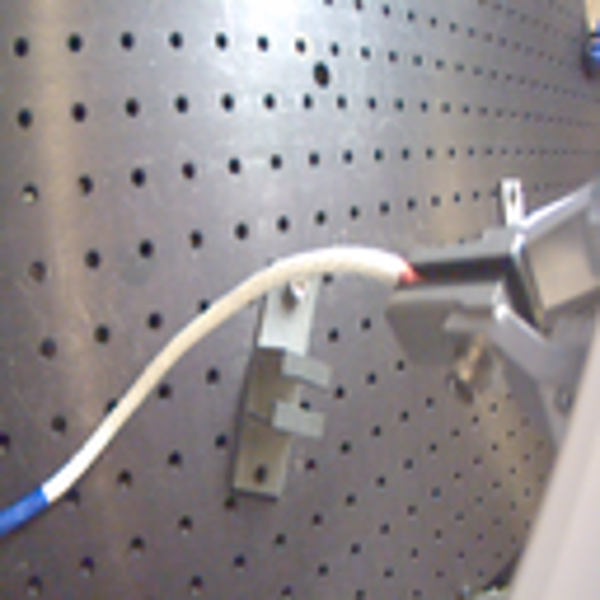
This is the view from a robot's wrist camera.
1. Compute the depth of the fixture seen at [288, 391] in camera coordinates. (Unit: millimetres)
It's about 245 mm away.
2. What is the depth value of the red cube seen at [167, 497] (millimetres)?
There isn't a red cube in this view.
